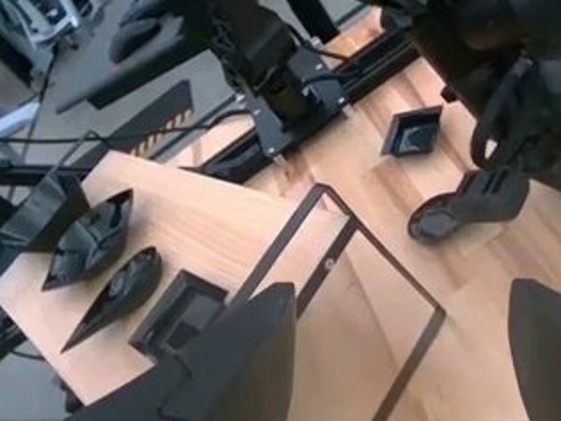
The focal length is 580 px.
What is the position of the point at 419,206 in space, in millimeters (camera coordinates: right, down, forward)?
(133, -3, 536)

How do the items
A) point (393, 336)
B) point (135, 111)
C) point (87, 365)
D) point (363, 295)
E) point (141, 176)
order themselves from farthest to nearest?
point (135, 111), point (141, 176), point (363, 295), point (393, 336), point (87, 365)

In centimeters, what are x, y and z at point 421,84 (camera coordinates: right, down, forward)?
(16.8, -15.0, 66.7)

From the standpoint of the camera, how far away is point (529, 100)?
36.4 centimetres

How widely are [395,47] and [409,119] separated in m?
0.157

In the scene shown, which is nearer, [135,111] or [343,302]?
[343,302]

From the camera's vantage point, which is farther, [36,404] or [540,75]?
[36,404]

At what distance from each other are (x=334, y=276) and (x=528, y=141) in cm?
24.3

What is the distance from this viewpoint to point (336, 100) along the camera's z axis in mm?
712

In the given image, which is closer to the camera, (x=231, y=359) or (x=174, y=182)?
(x=231, y=359)

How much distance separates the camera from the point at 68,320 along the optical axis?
1.628ft

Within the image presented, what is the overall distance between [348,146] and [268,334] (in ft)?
1.999

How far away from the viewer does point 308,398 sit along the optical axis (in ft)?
1.611

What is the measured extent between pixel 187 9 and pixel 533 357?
1.114 metres

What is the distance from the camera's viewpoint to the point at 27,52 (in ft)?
13.504

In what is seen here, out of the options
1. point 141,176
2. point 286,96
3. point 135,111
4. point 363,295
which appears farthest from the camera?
point 135,111

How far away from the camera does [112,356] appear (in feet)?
1.385

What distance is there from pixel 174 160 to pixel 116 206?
399 mm

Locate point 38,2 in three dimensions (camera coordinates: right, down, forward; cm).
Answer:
(-153.2, -133.2, 387.7)

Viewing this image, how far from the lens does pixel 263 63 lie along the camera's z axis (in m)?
0.655

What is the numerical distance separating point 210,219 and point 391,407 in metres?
0.204

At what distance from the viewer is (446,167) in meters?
0.559

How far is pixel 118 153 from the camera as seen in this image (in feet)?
2.138
